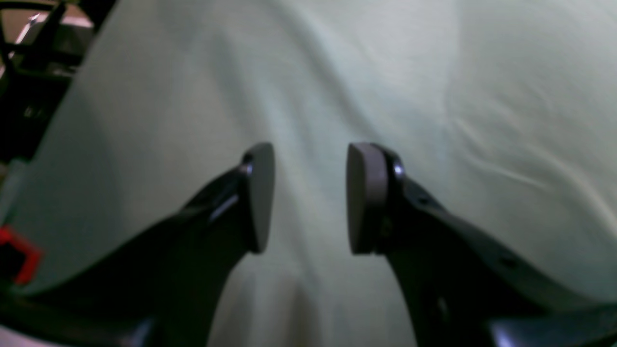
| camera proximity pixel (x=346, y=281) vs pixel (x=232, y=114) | pixel (x=346, y=281) |
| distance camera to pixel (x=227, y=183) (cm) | 8.7 |
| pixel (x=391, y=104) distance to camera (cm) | 22.1 |
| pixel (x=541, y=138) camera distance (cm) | 20.5 |
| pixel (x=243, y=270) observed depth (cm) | 19.3 |
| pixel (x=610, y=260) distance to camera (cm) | 17.9 |
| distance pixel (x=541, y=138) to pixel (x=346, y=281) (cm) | 18.9 |
